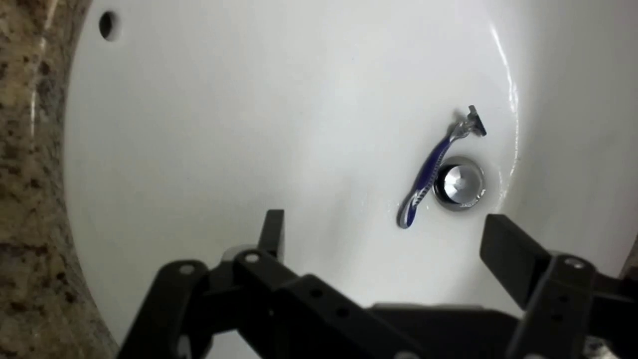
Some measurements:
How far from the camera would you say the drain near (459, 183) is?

About 34.2 cm.

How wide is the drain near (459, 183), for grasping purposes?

About 4.9 cm.

